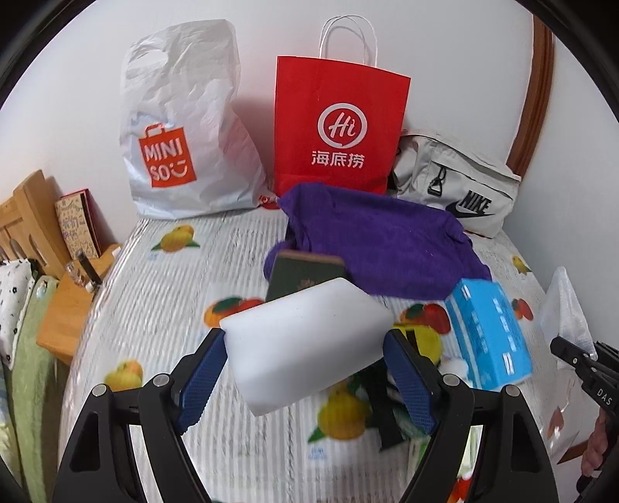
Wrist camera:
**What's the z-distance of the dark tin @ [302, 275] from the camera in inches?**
Approx. 9.5 inches.

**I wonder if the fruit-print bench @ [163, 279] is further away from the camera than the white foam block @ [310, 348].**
Yep.

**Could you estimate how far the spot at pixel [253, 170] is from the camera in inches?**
Approx. 14.8 inches.

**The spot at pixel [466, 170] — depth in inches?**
Approx. 14.8 inches.

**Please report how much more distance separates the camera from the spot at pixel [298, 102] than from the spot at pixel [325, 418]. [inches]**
Approx. 4.4 inches.

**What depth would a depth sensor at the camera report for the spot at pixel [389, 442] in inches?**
Approx. 6.8 inches.

